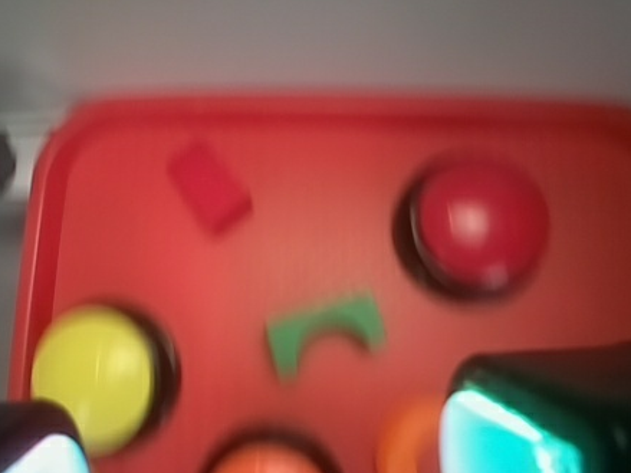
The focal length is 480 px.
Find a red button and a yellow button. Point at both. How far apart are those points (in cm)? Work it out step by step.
Red button: pixel (479, 216), depth ≈ 26.2 cm
Yellow button: pixel (95, 358), depth ≈ 27.1 cm
Difference across the image ≈ 23.2 cm
Depth difference = 27.1 − 26.2 = 0.9 cm
Straight-line distance = √(difference across the image² + depth difference²) = √(23.2² + 0.9²) = 23.2 cm
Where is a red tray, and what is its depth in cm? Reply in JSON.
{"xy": [328, 166], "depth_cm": 31.7}
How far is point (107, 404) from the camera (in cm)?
26.7
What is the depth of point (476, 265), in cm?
26.2
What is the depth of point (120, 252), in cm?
31.8
